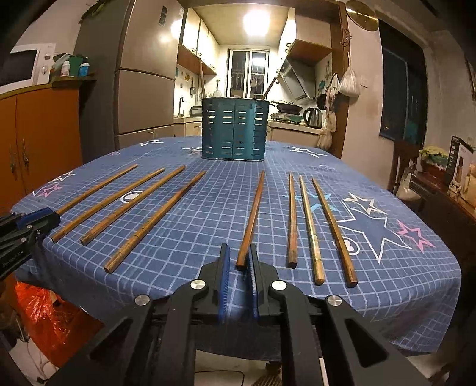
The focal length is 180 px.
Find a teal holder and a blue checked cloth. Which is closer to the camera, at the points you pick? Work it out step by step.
Teal holder: pixel (235, 131), depth: about 37.5 cm
Blue checked cloth: pixel (193, 217), depth: about 18.2 cm
Compare the depths: 18.2 < 37.5
Closer to the camera: blue checked cloth
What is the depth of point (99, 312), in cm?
11.2
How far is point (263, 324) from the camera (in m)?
0.064
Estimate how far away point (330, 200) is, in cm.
23.5
